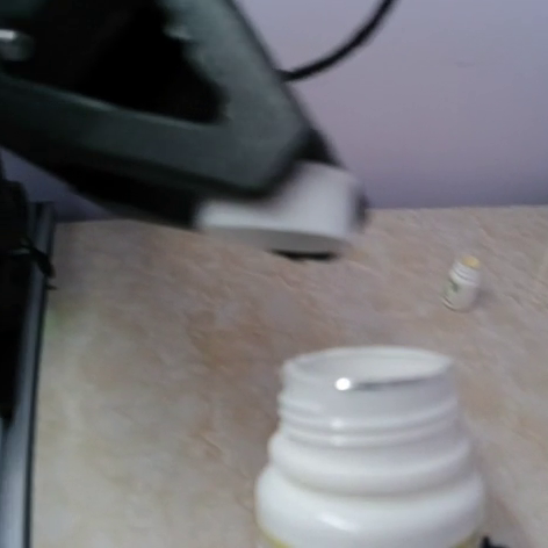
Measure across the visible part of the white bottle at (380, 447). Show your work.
Physical size ≈ 2.7 cm
Edge pixels: (269, 447), (470, 447)
Size in the image = 470 − 269 = 201 px
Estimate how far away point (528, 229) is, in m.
0.751
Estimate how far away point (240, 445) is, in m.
0.392
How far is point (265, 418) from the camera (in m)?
0.417
